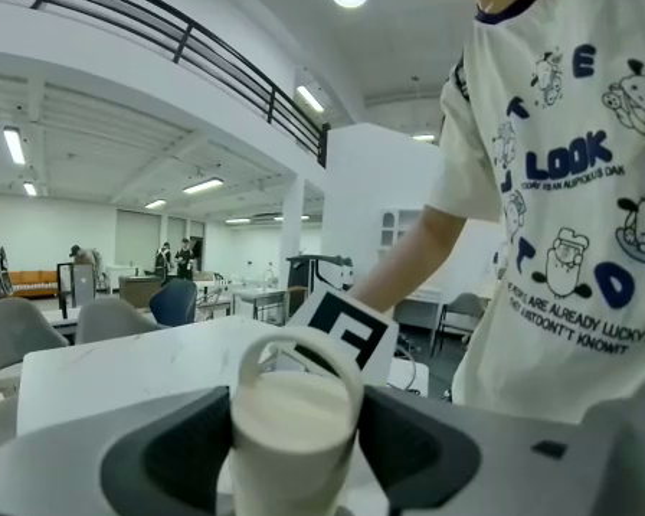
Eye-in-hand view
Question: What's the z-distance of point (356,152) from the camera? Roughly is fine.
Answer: Around 395 centimetres.

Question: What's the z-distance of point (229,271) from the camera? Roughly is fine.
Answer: Around 582 centimetres.

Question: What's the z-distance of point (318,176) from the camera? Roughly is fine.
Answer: Around 389 centimetres.

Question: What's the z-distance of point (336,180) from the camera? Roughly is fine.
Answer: Around 409 centimetres.

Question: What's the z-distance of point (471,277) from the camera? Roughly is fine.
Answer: Around 301 centimetres.

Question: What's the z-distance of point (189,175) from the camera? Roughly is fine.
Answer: Around 374 centimetres.

